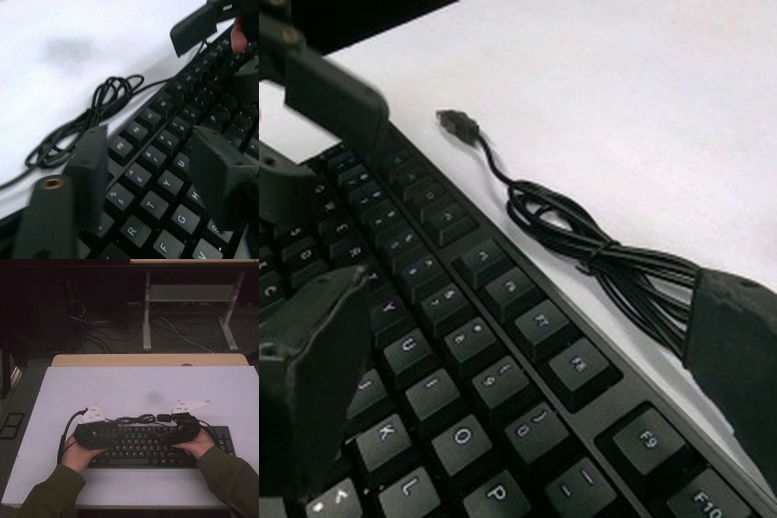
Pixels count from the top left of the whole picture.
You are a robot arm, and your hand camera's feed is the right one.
How far is the loose USB plug at (x=454, y=119) from me, looking through this camera? A rough figure will do.
0.27 m

From this vantage point, how far off is the spot at (x=534, y=495)? A rough figure will do.
0.12 m

At what distance from the camera does the spot at (x=340, y=266) appear? A rough figure will do.
0.19 m

The spot at (x=758, y=325) is how far from the camera? A rough figure will do.
0.08 m

